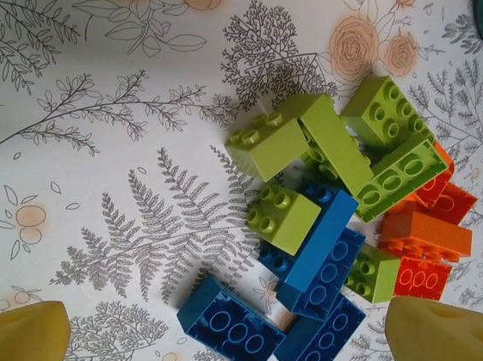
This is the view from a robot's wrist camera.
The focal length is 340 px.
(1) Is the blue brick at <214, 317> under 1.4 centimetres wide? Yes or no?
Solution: no
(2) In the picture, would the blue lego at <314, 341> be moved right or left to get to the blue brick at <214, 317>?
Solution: left
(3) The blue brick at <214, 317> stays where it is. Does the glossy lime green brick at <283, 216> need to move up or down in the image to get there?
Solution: down
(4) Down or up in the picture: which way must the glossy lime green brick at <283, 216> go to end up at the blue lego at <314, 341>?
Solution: down
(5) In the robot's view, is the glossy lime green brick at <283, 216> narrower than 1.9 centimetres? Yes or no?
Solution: no
